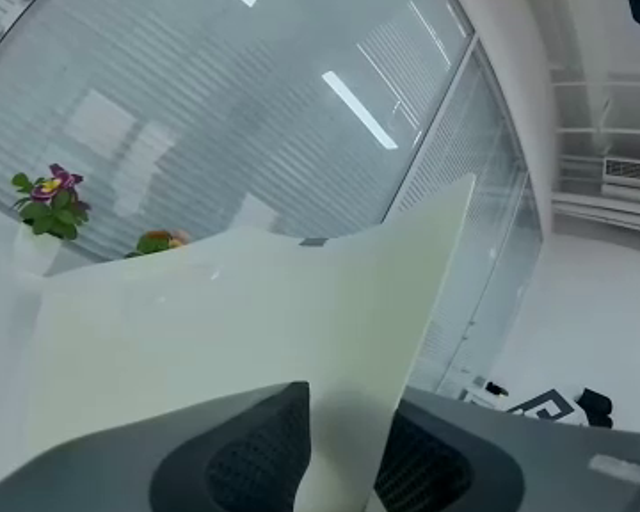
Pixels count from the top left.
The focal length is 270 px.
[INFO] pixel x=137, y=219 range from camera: 49.4 cm
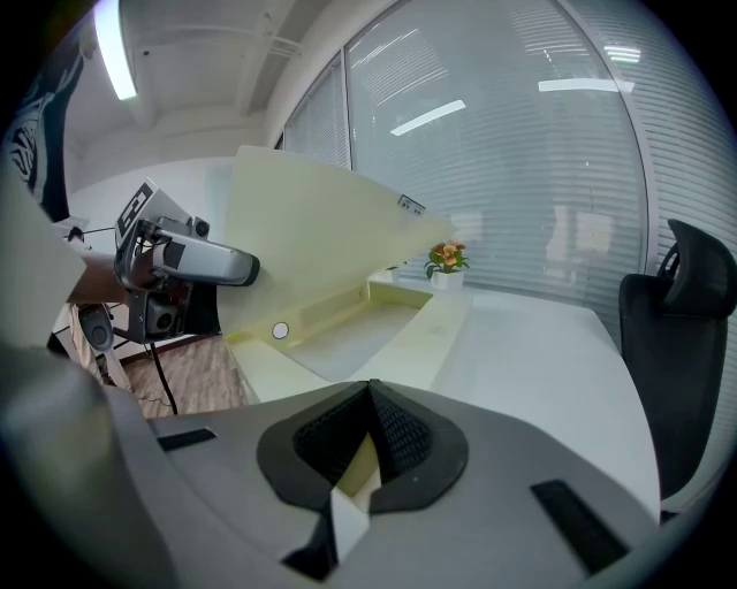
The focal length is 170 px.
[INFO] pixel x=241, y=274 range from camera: 10.6 cm
